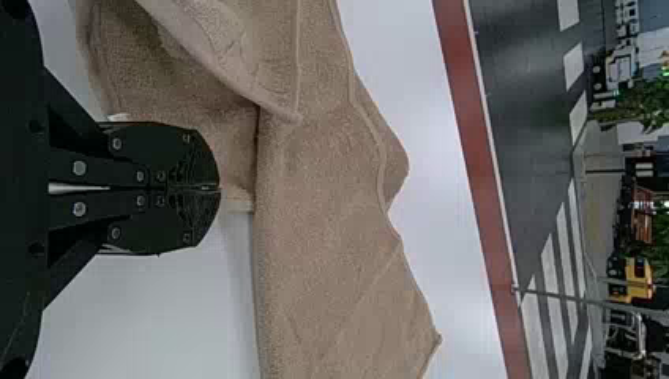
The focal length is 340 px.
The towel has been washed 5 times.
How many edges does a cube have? 12 edges
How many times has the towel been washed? 5 times
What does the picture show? A black robot gripper is next to a tan towel on a white surface, with a street scene featuring a crosswalk and vehicles at the right.
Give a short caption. Gripper over a rumpled tan towel
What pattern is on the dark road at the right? White crosswalk stripes
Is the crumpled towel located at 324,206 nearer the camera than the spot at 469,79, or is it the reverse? The crumpled towel located at 324,206
